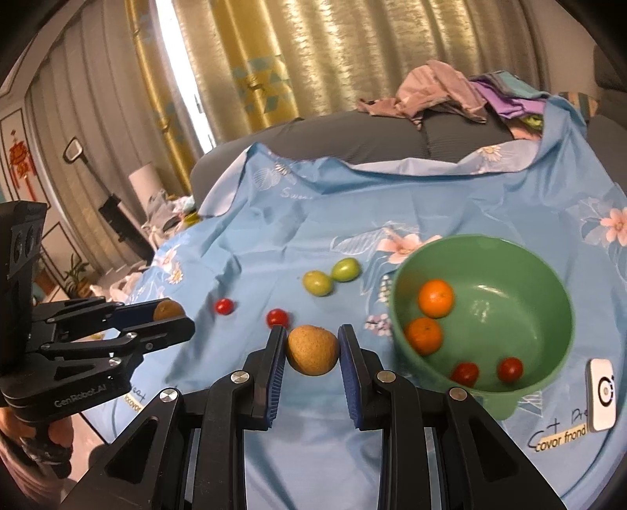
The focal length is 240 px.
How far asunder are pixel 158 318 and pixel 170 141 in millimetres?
1286

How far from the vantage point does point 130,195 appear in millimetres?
1207

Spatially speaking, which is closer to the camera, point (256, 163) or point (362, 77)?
point (256, 163)

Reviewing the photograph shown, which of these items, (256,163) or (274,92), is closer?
(256,163)

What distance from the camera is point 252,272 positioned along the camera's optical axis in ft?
1.444

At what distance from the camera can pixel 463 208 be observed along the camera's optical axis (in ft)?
1.257

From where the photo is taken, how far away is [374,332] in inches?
9.84

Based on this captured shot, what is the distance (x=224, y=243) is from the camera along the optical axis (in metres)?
0.543

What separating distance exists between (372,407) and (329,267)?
32.8cm

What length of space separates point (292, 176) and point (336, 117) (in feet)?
0.749

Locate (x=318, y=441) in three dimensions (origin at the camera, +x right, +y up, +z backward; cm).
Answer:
(0.5, -16.4, -18.8)

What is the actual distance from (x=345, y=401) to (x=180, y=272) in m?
0.457

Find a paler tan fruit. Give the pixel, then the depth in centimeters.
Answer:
(312, 350), 10.3 centimeters

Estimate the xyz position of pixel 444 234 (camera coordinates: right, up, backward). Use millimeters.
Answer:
(229, 60, -369)

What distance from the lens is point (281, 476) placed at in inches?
6.57

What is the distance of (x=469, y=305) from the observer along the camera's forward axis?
25.7cm

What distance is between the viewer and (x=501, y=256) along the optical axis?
0.233m

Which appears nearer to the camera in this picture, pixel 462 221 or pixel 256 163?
pixel 462 221

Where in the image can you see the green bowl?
(549, 274)
